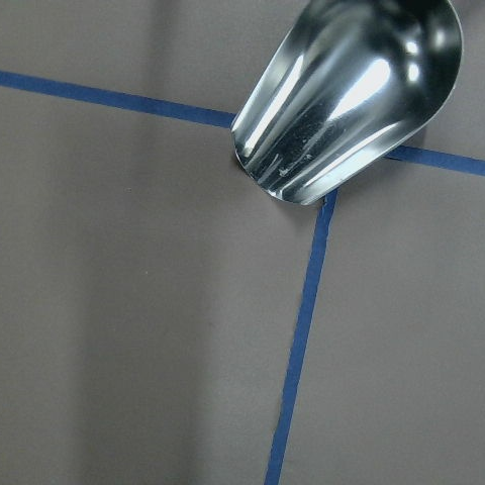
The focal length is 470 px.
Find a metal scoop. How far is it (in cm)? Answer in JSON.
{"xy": [363, 71], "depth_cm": 28.6}
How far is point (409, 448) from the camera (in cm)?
33.3
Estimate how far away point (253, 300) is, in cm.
32.5
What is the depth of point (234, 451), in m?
0.336
